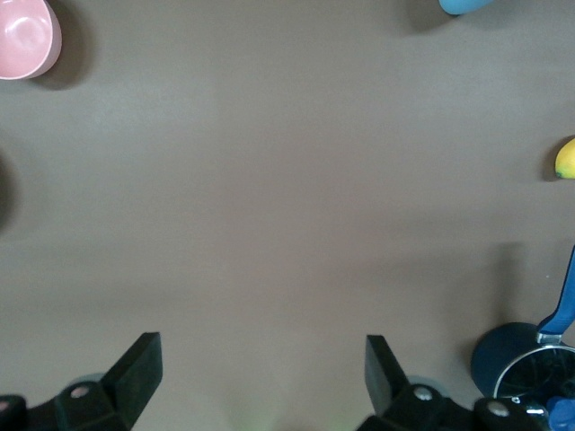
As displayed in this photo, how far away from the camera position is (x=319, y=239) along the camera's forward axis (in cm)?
57.3

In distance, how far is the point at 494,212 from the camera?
1.858 ft

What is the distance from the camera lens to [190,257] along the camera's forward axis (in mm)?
576

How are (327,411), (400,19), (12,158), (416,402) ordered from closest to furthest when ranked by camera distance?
(416,402) < (400,19) < (12,158) < (327,411)

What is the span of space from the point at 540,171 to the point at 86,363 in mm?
840

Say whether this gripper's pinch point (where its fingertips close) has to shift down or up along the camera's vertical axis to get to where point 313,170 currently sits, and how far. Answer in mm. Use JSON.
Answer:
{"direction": "up", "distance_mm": 133}

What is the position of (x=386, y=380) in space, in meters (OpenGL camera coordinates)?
(0.032, -0.054, -0.115)

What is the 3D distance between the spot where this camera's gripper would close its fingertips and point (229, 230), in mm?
413

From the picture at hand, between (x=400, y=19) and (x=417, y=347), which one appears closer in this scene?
(x=400, y=19)

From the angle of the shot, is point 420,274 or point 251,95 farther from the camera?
point 420,274

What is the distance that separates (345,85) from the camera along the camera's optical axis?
1.716ft

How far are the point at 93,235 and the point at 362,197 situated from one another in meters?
0.44

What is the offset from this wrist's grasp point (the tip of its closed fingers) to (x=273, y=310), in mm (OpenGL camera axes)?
(-17, -101, -435)

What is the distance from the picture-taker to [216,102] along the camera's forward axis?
526 millimetres

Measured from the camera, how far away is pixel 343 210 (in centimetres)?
56.3

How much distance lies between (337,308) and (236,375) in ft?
0.73

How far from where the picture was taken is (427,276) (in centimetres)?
58.9

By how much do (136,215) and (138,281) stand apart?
0.12 m

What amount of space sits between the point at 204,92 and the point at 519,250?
1.882 ft

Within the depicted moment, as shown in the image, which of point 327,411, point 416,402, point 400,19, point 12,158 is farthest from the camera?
point 327,411

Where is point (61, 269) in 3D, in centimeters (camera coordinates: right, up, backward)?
(-38.5, -8.9, -58.1)

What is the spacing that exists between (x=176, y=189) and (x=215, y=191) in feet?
0.20

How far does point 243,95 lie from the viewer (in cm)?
52.5

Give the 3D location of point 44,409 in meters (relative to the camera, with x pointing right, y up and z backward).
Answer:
(-0.075, -0.059, -0.105)

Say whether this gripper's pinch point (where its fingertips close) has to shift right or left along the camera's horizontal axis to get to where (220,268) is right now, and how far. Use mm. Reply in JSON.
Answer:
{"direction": "left", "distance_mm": 104}

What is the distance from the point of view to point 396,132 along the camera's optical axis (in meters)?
0.54

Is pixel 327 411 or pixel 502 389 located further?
pixel 327 411
